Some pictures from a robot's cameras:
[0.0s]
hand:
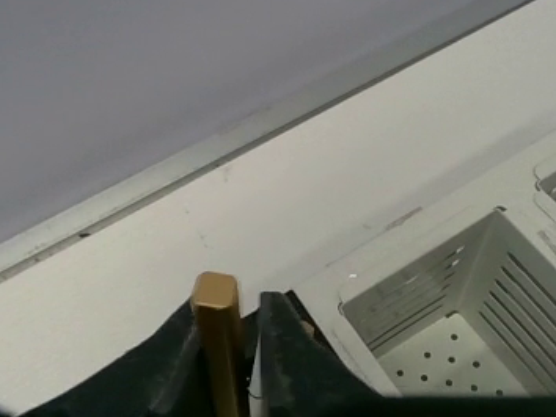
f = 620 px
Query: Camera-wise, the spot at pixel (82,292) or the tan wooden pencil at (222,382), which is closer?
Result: Should be the tan wooden pencil at (222,382).
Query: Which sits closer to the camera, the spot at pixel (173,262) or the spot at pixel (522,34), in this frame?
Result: The spot at pixel (173,262), by the look of it.
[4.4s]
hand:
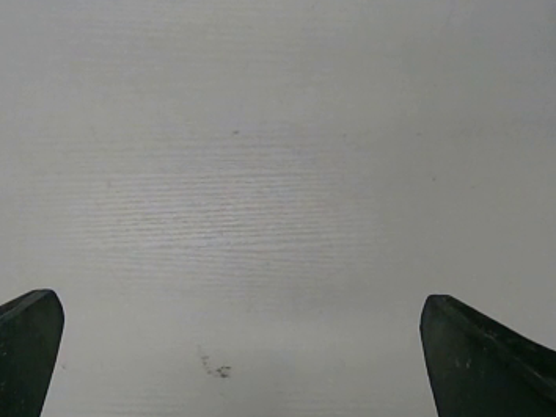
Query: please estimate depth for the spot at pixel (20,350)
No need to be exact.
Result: Somewhere near 12 cm.
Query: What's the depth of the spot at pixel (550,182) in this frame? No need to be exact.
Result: Maybe 35 cm.
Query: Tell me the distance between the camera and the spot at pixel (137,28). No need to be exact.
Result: About 35 cm.
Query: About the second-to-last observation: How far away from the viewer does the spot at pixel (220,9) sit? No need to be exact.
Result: Roughly 36 cm.
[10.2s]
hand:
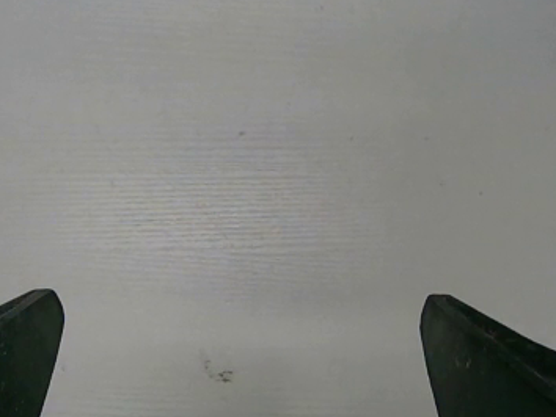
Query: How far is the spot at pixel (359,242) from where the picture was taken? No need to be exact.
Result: I'd say 33 cm.
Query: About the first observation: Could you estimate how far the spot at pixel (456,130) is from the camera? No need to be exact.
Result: Its depth is about 41 cm.
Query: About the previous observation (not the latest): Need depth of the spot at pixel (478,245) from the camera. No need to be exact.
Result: It's 34 cm away.
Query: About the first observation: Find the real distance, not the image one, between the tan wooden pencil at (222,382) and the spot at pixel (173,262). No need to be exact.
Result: Roughly 26 cm in a straight line.
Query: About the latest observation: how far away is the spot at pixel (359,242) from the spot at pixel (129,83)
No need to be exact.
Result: Approximately 15 cm.
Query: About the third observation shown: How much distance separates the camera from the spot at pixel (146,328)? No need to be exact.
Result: It's about 32 cm away.
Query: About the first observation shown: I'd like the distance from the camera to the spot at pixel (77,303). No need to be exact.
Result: 37 cm.
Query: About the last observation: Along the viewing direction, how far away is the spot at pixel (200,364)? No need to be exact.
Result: Depth: 32 cm.
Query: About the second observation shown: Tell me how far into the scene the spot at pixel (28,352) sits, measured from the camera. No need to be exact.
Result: Roughly 13 cm from the viewpoint.
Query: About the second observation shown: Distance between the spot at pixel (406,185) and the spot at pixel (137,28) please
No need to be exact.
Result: Around 17 cm.
